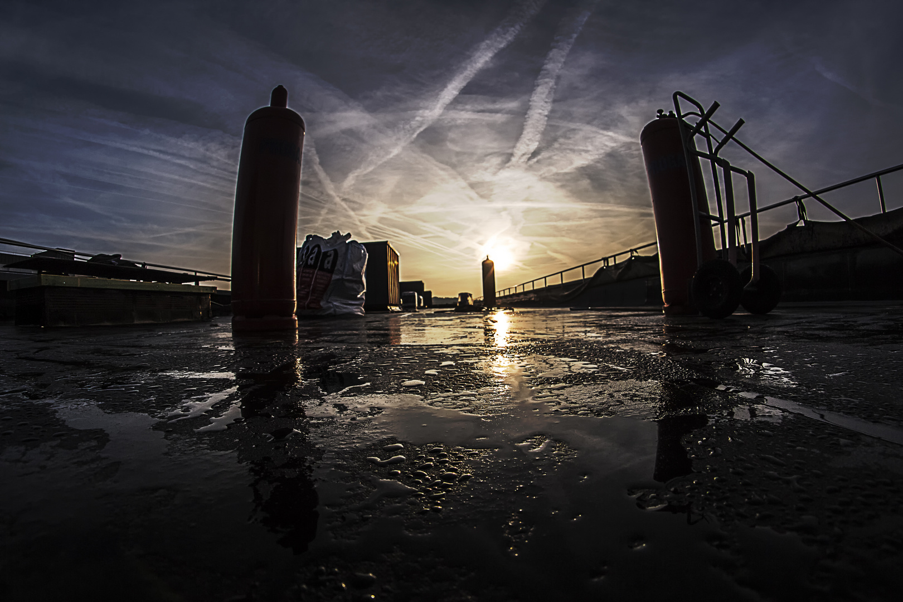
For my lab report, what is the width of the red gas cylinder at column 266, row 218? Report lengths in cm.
38.0 cm
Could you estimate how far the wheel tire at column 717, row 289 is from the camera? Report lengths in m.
2.652 m
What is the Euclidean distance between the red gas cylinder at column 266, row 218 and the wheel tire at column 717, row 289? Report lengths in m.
2.707 m
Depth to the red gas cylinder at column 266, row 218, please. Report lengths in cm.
265.6 cm
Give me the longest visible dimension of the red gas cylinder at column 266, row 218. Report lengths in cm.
146.3 cm
